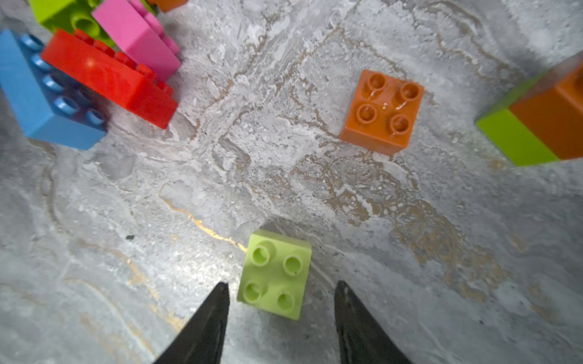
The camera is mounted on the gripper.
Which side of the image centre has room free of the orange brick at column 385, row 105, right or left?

Left.

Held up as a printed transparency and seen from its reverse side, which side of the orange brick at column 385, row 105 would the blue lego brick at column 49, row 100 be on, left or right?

Right.

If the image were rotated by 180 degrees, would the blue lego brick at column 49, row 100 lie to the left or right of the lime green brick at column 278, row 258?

Right.

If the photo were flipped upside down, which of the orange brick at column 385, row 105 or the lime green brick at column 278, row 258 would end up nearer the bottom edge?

The orange brick.

